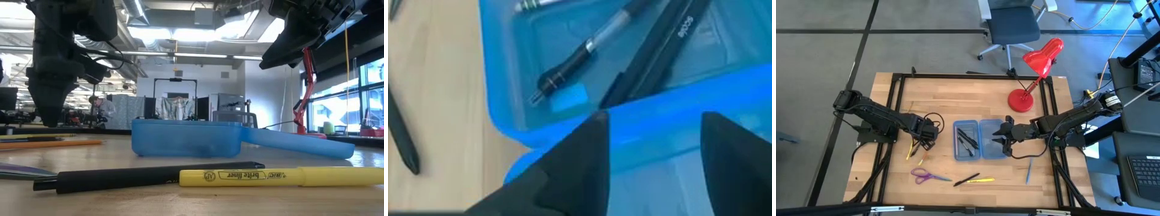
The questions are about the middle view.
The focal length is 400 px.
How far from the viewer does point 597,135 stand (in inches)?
3.53

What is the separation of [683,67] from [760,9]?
0.075 meters

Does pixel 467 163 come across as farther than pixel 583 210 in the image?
Yes

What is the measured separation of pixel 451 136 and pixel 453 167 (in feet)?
0.073

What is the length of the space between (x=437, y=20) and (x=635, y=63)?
173 mm

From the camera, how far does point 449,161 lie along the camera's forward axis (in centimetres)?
27.8

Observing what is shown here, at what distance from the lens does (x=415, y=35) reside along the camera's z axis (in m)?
0.333

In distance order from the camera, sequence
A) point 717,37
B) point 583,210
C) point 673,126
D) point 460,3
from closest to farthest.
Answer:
point 583,210, point 673,126, point 717,37, point 460,3

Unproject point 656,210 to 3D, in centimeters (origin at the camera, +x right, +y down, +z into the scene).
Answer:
(4.5, 5.9, 23.6)

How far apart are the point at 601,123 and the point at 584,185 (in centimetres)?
2.7

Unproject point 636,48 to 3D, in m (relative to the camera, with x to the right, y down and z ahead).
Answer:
(0.041, -0.043, 0.283)

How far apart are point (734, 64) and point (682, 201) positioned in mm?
100

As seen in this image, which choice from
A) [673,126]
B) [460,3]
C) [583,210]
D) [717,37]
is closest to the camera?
[583,210]

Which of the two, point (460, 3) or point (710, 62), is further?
point (460, 3)

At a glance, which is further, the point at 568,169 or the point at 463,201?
the point at 463,201

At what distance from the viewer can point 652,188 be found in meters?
0.241

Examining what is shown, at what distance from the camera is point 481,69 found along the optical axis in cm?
30.5

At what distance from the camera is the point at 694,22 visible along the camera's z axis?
27.8 centimetres

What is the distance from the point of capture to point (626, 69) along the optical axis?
271 millimetres

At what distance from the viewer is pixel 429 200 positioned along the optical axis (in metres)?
0.268

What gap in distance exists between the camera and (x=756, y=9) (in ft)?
0.916

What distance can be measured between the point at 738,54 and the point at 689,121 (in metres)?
0.068

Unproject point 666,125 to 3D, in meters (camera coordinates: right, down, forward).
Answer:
(0.052, 0.010, 0.238)
